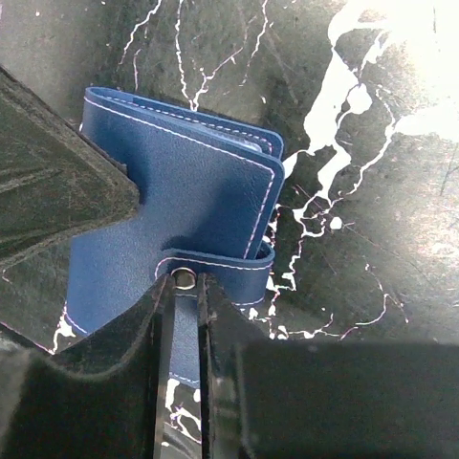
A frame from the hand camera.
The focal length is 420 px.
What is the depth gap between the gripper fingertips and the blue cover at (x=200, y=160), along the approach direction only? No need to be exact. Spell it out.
One inch
